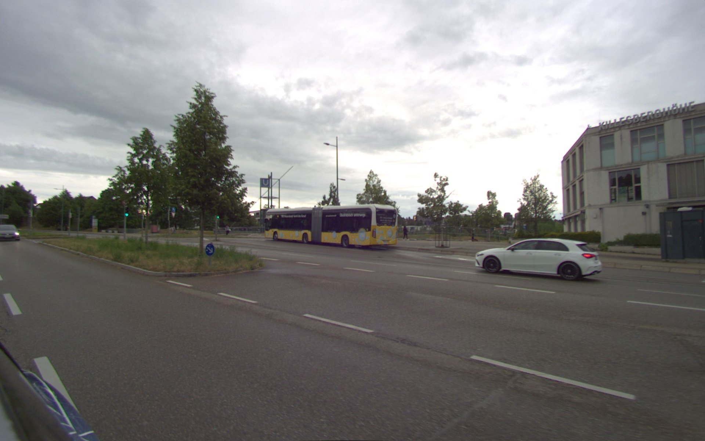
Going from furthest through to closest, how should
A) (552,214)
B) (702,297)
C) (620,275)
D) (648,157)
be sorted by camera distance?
(648,157), (552,214), (620,275), (702,297)

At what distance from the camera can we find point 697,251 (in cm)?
1919

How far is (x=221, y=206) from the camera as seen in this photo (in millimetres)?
14904

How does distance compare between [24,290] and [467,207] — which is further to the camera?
[467,207]

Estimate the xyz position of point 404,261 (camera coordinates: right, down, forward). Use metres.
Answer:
(3.17, 2.25, 20.16)

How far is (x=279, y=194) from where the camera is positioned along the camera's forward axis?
231ft

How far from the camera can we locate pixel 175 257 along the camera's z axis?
661 inches

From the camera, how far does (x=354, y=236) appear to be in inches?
1113

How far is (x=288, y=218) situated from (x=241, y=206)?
20812 millimetres

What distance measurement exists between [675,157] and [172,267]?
44498 millimetres

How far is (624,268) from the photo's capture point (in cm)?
1191

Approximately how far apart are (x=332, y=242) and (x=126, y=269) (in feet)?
61.8

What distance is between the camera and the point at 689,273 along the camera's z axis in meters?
14.8

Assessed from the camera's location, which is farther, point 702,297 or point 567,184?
point 567,184

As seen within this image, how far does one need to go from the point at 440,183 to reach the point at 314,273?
1852 cm

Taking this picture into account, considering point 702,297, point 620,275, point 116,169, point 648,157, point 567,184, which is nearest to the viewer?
point 702,297

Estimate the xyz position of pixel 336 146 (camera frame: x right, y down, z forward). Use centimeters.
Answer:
(-106, -719, 3709)

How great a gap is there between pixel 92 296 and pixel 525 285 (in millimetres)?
11298

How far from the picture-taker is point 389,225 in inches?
1086

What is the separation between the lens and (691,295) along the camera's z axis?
955 cm

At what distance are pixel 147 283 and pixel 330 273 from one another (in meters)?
5.64

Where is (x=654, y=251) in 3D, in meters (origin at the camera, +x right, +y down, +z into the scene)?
(20.94, 2.16, 24.96)

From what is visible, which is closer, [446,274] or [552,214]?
[446,274]
